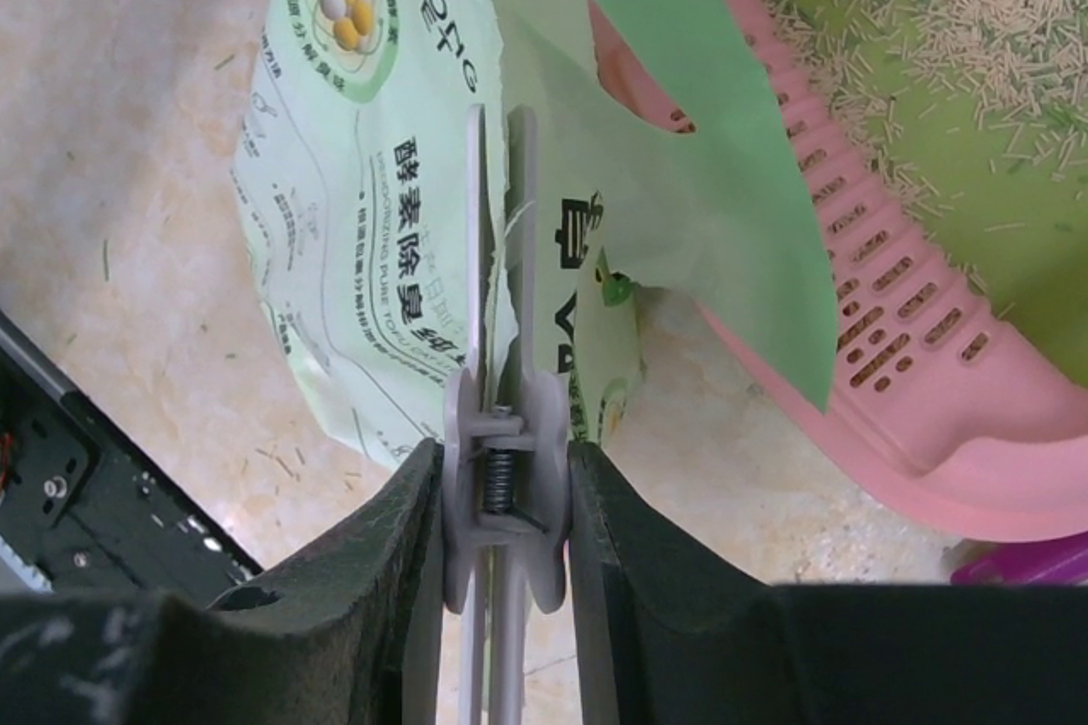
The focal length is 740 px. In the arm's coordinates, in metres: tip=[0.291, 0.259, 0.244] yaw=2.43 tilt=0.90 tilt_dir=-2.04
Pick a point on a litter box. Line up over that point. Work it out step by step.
Litter box: pixel (1015, 439)
Where the gripper would land: (517, 451)
Gap right in the image: about 0.128 m
Gap up in the image: about -0.007 m
Image right, in the arm's axes = (cos(yaw), sin(yaw)) = (cos(2.43), sin(2.43)) = (-0.757, 0.653)
Image up, in the arm's axes = (-sin(yaw), cos(yaw)) = (-0.653, -0.757)
Move = gap right * image right + gap up * image up = 0.128 * (-0.757, 0.653) + (-0.007) * (-0.653, -0.757) = (-0.092, 0.089) m
Target = tip + move = (0.291, 0.259) + (-0.092, 0.089) = (0.199, 0.348) m
Length of the move = sqrt((-0.092)^2 + 0.089^2) = 0.128 m
Lined up to begin with (within 0.02 m)? 0.128 >= 0.02, so no
